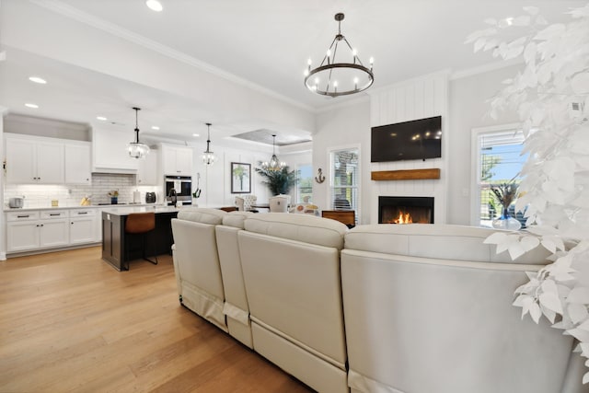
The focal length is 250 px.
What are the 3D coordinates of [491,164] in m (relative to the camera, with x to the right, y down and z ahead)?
(2.99, -0.49, 3.80)

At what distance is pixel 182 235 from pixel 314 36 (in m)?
2.70

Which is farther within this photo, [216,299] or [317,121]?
[317,121]

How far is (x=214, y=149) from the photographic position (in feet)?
26.5

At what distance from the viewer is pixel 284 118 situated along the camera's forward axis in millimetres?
5113

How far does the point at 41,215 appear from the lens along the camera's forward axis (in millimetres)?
4754

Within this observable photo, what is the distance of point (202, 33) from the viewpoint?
9.62ft

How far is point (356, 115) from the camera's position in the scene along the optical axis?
5.25 meters

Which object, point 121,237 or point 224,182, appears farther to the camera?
point 224,182

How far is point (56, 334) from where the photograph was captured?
82.2 inches

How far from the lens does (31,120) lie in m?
5.11

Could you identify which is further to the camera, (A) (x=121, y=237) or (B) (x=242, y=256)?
(A) (x=121, y=237)

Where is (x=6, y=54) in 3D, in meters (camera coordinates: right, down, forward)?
(-2.69, -1.32, 2.35)

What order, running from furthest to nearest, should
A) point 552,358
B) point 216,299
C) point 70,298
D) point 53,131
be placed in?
point 53,131
point 70,298
point 216,299
point 552,358

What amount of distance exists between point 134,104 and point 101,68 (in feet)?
4.71

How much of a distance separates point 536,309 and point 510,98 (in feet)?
1.93

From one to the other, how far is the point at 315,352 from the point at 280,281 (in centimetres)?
43

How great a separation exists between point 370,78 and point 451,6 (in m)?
1.00

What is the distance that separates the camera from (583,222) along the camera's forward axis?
1.95 ft

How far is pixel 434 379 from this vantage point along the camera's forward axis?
101cm

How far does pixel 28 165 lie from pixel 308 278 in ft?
20.9

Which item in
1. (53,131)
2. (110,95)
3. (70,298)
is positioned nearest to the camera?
(70,298)

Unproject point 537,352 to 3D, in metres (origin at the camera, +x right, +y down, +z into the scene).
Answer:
(0.80, 0.52, 0.83)
